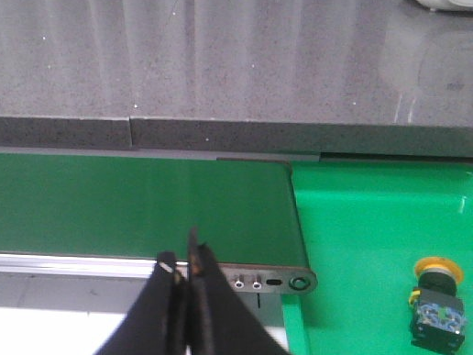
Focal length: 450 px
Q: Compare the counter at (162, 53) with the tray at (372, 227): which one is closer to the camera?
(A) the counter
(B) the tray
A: B
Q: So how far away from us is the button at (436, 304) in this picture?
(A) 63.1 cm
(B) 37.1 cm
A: B
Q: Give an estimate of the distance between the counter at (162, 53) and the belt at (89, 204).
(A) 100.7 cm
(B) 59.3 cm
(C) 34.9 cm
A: C
